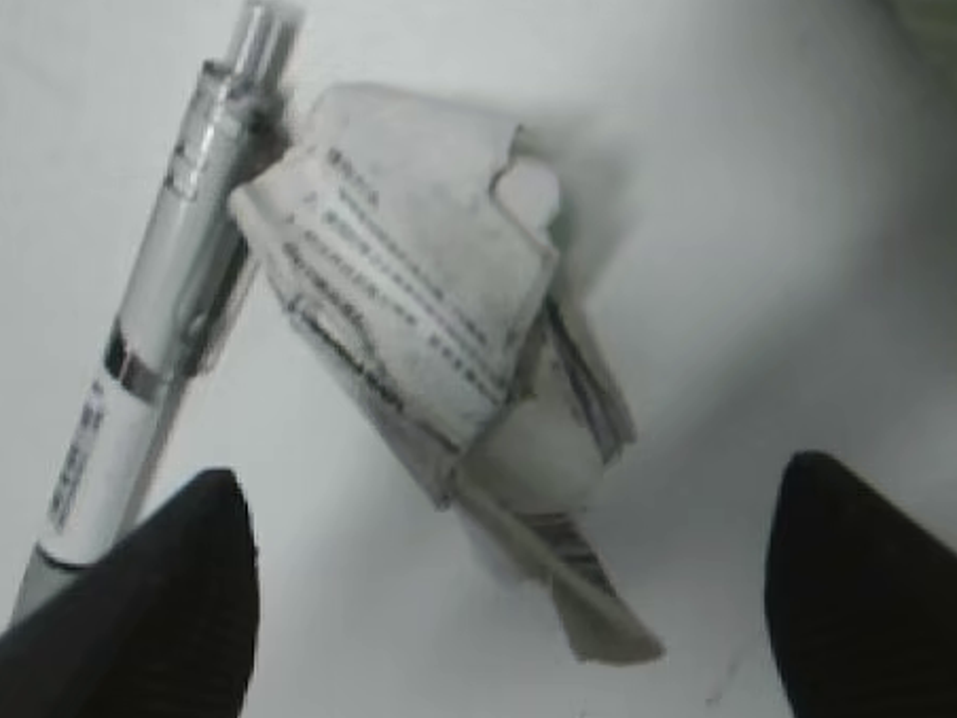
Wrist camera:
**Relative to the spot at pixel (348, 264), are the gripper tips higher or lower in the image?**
In the image, the gripper tips appear lower than the spot at pixel (348, 264).

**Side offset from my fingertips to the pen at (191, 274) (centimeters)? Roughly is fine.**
Should be 5 centimeters to the left.

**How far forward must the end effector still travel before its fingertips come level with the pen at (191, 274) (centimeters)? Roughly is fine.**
Around 5 centimeters to go.

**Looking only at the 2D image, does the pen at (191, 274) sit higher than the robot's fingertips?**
Yes.

